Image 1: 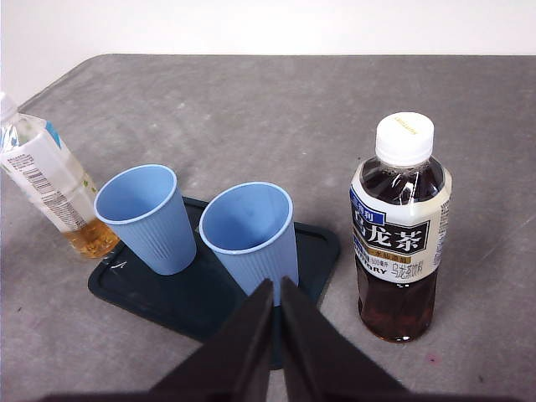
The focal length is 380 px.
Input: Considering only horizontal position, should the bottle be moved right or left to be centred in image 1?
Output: left
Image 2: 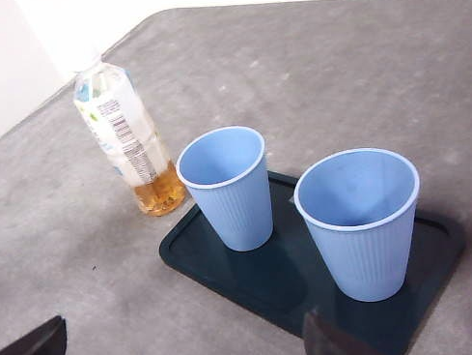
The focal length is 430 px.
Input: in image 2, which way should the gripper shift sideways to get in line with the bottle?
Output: left
